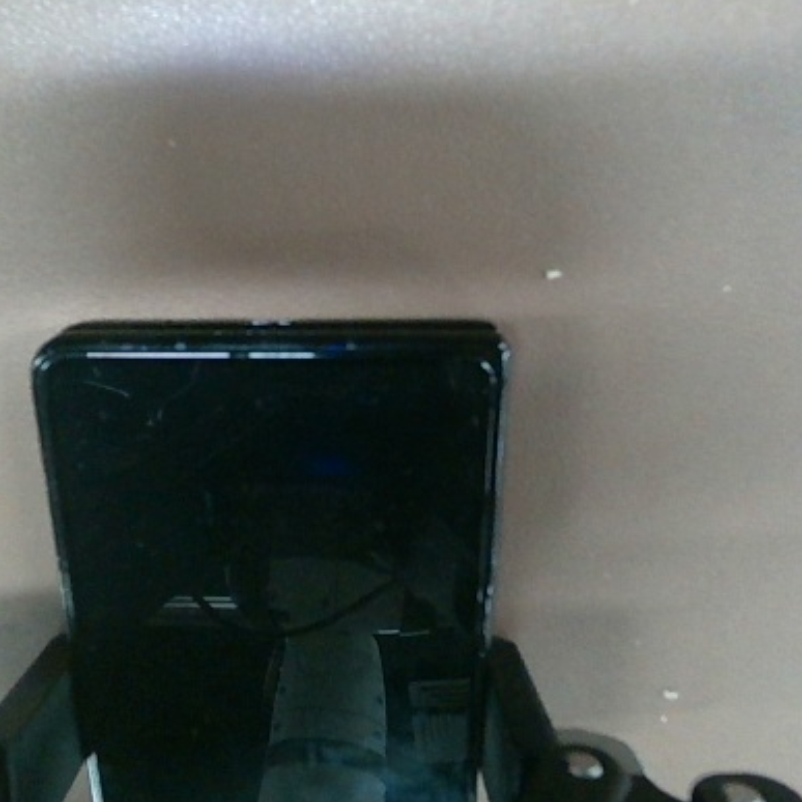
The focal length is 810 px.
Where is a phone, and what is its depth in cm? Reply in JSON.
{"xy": [276, 496], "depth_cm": 12.6}
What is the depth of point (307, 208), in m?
0.119
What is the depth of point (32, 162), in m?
0.117
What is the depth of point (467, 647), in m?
0.134
